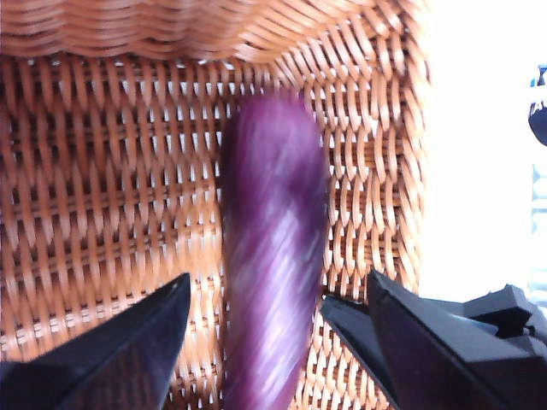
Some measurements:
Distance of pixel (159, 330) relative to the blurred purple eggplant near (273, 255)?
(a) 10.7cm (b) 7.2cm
b
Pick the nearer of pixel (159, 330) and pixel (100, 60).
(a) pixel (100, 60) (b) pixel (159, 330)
b
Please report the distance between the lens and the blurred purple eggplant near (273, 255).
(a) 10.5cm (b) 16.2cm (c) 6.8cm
b
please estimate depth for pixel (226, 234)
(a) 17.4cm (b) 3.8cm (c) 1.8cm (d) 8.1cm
a
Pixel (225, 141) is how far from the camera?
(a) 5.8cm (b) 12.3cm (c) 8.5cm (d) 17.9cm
d
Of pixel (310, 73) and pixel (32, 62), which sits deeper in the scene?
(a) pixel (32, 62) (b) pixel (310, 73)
b
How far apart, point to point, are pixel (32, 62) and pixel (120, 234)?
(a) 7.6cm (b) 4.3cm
a
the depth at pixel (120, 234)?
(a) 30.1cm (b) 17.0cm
b
